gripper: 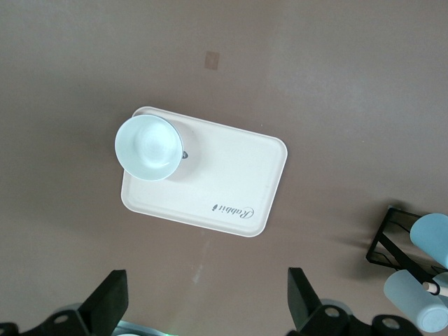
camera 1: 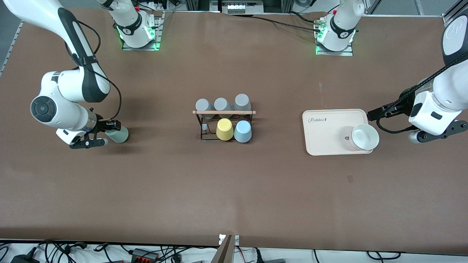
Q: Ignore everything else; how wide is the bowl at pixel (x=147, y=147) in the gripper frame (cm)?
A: 12.0 cm.
